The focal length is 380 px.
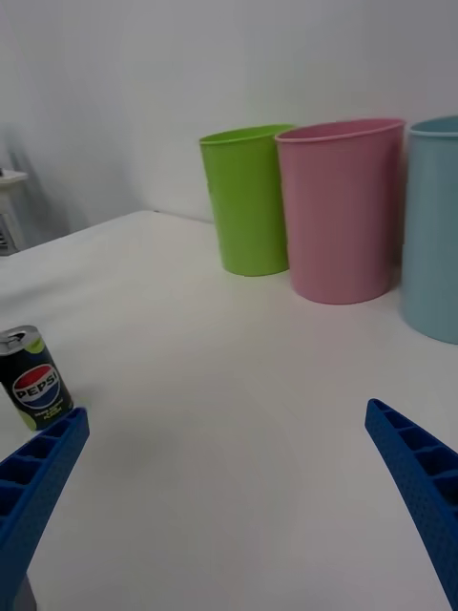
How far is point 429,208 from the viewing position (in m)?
0.375

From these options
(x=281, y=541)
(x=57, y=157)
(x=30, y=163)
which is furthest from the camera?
(x=30, y=163)

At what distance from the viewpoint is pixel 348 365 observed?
0.416 m

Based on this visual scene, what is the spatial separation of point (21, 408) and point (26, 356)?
0.205 ft

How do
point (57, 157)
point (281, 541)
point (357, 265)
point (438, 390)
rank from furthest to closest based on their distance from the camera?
point (57, 157), point (357, 265), point (438, 390), point (281, 541)

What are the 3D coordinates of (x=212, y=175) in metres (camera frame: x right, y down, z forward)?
(-0.020, -0.209, 0.588)

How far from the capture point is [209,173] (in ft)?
1.949

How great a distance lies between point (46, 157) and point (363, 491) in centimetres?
186.5

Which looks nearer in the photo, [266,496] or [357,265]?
[266,496]

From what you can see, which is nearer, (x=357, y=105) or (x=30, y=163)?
(x=357, y=105)

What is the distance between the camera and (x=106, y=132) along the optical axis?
3.804ft

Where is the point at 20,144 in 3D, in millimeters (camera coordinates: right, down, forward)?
(-1053, -844, 1910)

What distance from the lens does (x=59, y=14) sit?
106.3 cm

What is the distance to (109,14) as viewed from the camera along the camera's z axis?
2.916ft

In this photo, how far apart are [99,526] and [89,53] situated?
1.186m

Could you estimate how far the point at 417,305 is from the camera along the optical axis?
43.7 cm

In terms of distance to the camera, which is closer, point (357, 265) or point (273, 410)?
point (273, 410)

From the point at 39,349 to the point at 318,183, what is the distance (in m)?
0.360

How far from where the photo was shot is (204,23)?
26.90 inches

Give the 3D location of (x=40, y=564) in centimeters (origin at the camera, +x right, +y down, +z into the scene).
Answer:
(-13.7, 19.0, 27.4)

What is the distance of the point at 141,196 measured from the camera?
1.167m

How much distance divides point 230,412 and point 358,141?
326 mm

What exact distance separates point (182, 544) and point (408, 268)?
371 mm
